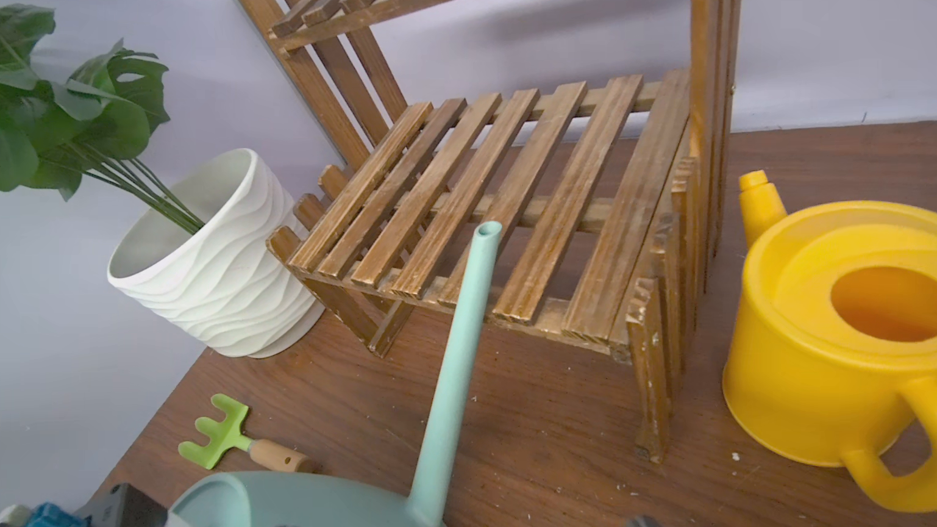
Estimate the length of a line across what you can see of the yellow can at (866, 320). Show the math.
Actual size ≈ 13.7 cm
Opposite edges: (846, 466), (884, 202)
Size in the image = √((884 − 846)² + (466 − 202)²) = 267 px
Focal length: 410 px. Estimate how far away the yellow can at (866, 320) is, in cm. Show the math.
Distance = focal length × actual size ÷ size in the image = 410 × 13.7 ÷ 267 = 21.0 cm
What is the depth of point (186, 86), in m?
0.612
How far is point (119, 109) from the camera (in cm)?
38.9
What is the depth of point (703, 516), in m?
0.261
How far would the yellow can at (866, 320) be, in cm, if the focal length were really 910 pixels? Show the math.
Distance = focal length × actual size ÷ size in the image = 910 × 13.7 ÷ 267 = 46.7 cm
